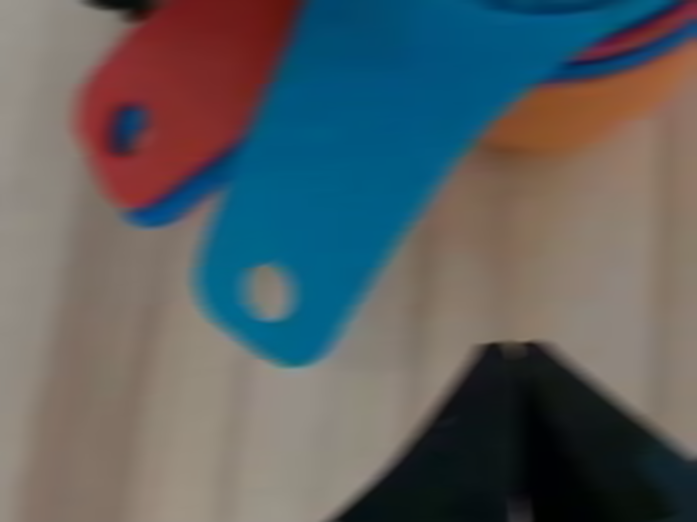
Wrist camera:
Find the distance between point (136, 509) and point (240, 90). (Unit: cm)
10.6 centimetres
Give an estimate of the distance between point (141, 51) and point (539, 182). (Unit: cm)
9.4 centimetres
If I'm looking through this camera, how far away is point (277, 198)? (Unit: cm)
13.1 centimetres
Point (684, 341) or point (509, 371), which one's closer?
Point (509, 371)
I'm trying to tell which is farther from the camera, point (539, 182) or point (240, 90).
Point (539, 182)
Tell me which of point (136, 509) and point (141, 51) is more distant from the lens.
Point (136, 509)
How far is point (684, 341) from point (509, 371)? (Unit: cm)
9.3 centimetres
